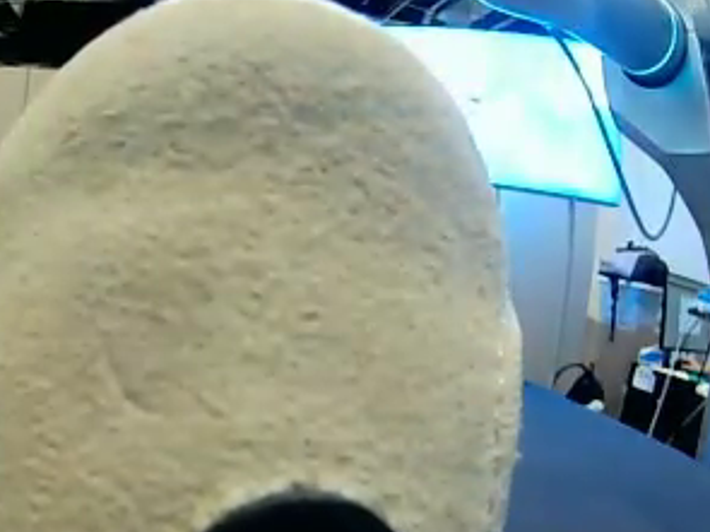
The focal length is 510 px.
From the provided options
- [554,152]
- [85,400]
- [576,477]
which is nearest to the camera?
[85,400]

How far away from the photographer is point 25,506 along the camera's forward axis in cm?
3.3

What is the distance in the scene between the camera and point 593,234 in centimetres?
289.6

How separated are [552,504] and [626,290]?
2.911 metres

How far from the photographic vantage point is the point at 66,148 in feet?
0.136

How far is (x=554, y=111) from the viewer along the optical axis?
183.6cm

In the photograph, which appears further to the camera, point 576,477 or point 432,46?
point 432,46

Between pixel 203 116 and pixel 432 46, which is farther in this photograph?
pixel 432 46

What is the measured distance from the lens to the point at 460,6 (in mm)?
3850

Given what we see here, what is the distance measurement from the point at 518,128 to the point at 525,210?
804mm

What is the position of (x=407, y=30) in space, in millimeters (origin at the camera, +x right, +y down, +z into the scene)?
(286, -995, 2016)

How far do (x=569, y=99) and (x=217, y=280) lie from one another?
2.079 m

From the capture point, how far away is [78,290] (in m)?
0.039

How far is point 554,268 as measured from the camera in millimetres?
2608

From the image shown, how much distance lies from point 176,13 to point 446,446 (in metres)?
0.051

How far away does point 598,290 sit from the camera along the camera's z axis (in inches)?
113.46

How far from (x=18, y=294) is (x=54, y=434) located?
0.53 inches

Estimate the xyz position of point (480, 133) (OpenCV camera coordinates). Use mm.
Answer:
(516, -520, 1935)

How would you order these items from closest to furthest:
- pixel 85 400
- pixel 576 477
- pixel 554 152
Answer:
pixel 85 400 < pixel 576 477 < pixel 554 152

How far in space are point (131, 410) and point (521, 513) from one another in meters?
0.215

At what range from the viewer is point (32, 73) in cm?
202.7

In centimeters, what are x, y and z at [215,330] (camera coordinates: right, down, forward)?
(-1.2, 0.6, 4.2)

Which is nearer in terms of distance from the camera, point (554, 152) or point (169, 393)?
point (169, 393)
